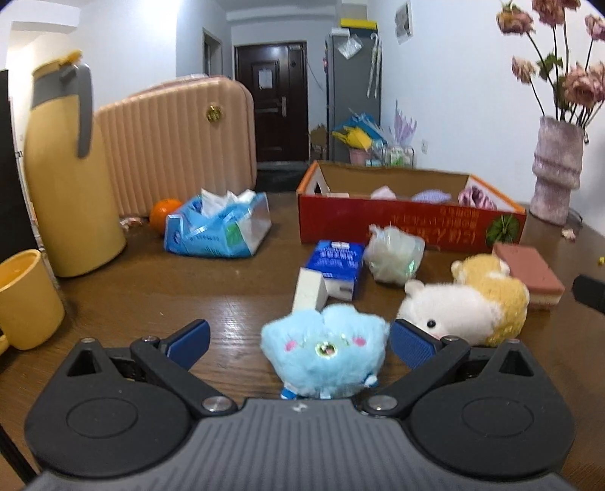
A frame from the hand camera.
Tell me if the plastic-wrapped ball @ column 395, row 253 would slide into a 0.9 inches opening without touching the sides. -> No
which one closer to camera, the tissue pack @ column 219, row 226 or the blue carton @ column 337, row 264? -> The blue carton
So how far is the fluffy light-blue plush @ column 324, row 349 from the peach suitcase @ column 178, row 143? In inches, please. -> ~15.8 inches
